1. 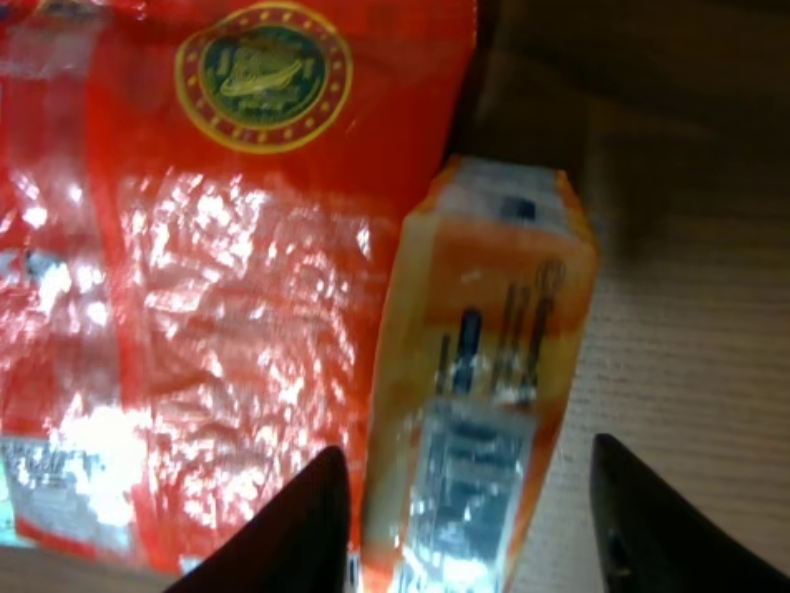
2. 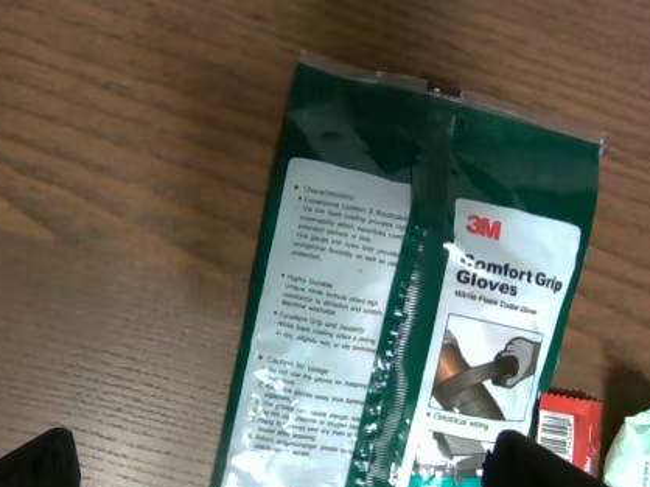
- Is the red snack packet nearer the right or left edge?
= right
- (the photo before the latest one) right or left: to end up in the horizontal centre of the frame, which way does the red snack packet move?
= right
